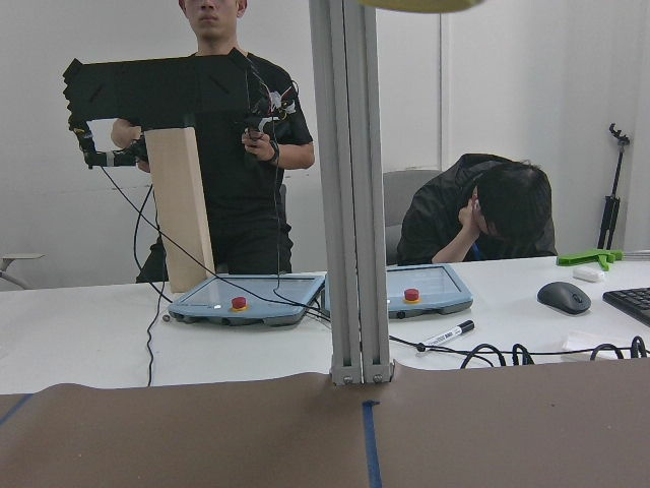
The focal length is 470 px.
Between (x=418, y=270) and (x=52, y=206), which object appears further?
(x=52, y=206)

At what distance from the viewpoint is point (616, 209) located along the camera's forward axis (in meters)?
2.363

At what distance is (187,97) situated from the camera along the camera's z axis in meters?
1.043

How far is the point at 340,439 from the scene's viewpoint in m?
0.445

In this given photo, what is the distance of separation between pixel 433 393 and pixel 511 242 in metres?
0.933

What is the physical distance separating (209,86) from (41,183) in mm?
1765

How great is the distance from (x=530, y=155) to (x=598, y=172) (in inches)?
14.09

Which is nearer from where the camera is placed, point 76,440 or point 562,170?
point 76,440

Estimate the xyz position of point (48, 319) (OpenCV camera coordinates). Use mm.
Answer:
(-627, 165, 1066)

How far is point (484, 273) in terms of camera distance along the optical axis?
114.0 cm

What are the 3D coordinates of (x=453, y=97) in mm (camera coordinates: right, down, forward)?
(614, -718, 2267)

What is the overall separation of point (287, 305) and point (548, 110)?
1933 millimetres

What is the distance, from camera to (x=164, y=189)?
110.3 centimetres

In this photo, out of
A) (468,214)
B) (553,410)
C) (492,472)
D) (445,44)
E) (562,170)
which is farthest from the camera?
(562,170)

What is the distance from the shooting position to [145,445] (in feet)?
1.499

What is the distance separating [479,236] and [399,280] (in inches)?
19.12

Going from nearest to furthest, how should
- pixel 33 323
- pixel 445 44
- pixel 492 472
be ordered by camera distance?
1. pixel 492 472
2. pixel 33 323
3. pixel 445 44

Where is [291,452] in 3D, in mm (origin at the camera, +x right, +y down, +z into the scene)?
(-31, 189, 433)

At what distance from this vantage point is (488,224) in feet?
4.347

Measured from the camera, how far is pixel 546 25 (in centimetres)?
218.8

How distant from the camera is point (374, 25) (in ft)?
1.425

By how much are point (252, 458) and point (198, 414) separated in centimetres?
9.9

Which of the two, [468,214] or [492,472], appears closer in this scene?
[492,472]
